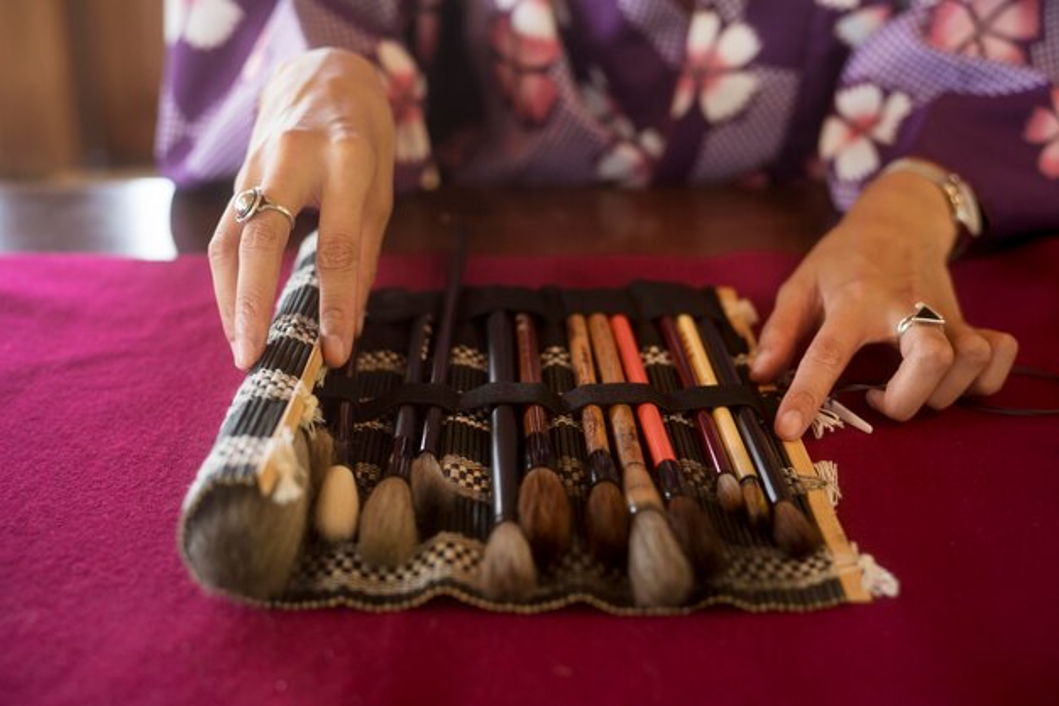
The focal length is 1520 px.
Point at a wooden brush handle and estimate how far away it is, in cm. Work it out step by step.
Location: (444, 342)
Endpoints: (428, 451), (462, 227)
Apparent size = sqrt((462 - 428)**2 + (451 - 227)**2) = 227 px
Physical size ~ 12.7 cm
Depth = focal length * physical size / apparent size = 1520 * 12.7 / 227 = 85.0 cm
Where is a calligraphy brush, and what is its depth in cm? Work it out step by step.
Location: (435, 417)
Endpoints: (425, 525), (459, 227)
Apparent size = sqrt((459 - 425)**2 + (525 - 227)**2) = 300 px
Physical size ~ 14.9 cm
Depth = focal length * physical size / apparent size = 1520 * 14.9 / 300 = 75.5 cm
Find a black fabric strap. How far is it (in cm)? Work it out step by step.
Location: (547, 397)
Endpoints: (317, 393), (773, 403)
Apparent size = sqrt((773 - 317)**2 + (403 - 393)**2) = 456 px
Physical size ~ 24.7 cm
Depth = focal length * physical size / apparent size = 1520 * 24.7 / 456 = 82.3 cm
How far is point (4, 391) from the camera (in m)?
0.855
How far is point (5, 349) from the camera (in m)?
0.894
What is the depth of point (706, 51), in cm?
108.7
